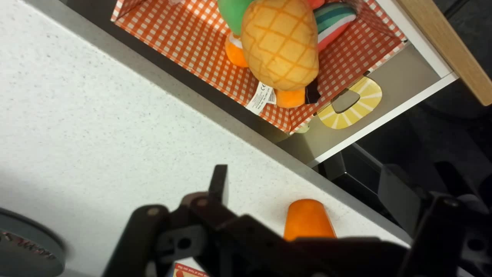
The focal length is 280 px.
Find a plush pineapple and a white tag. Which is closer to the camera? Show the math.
Plush pineapple: at (279, 29), depth ≈ 25.7 cm
White tag: at (255, 106), depth ≈ 34.9 cm
Depths: 25.7 < 34.9
Answer: plush pineapple
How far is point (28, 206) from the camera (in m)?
0.433
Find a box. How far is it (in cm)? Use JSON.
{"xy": [183, 29], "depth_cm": 33.4}
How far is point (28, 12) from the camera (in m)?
0.225
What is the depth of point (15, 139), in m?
0.329
